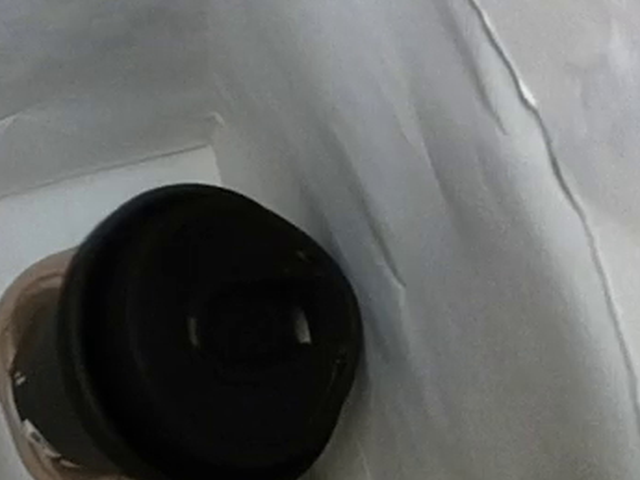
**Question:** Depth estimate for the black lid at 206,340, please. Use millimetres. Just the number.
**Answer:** 150

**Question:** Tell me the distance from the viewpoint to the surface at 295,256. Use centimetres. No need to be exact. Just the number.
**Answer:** 17

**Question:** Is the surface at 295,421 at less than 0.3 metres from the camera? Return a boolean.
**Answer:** True

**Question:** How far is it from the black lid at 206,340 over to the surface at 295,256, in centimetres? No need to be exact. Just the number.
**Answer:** 3

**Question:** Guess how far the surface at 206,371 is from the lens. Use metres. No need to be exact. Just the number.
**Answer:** 0.15

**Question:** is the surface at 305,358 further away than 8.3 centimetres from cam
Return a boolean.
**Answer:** True

